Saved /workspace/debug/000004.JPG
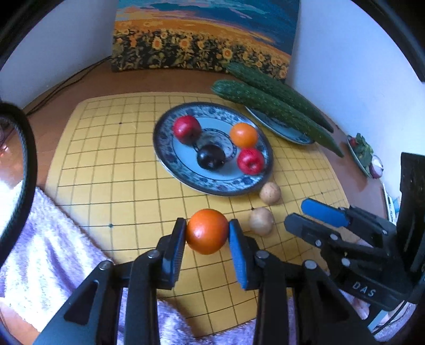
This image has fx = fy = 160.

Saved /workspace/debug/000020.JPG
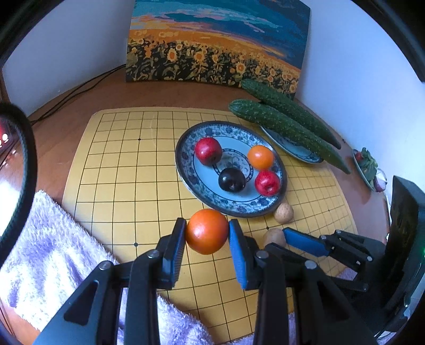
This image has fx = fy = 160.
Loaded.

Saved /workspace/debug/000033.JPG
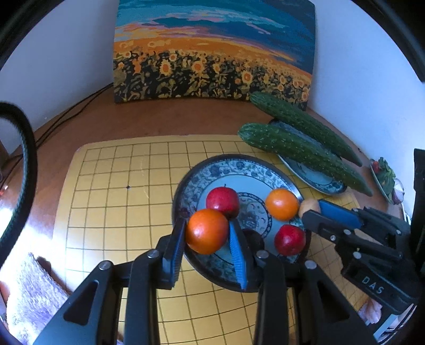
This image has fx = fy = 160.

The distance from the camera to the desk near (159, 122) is twenty-four centimetres.
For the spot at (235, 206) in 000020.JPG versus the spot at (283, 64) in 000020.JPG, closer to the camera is the spot at (235, 206) in 000020.JPG.
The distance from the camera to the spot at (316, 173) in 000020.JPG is twenty-five centimetres.
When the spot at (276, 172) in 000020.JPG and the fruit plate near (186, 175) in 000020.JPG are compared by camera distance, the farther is the spot at (276, 172) in 000020.JPG.
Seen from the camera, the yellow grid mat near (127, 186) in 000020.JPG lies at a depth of sixteen centimetres.
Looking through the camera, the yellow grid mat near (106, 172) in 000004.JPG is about fifteen centimetres away.
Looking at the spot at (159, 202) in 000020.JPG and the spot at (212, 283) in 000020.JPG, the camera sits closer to the spot at (212, 283) in 000020.JPG.
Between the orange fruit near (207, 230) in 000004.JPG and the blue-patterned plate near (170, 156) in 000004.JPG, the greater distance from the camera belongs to the blue-patterned plate.
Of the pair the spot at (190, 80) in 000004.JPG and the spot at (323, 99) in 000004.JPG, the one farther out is the spot at (323, 99) in 000004.JPG.
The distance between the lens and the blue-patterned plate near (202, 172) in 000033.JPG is seventeen centimetres.
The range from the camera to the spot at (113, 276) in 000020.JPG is six centimetres.
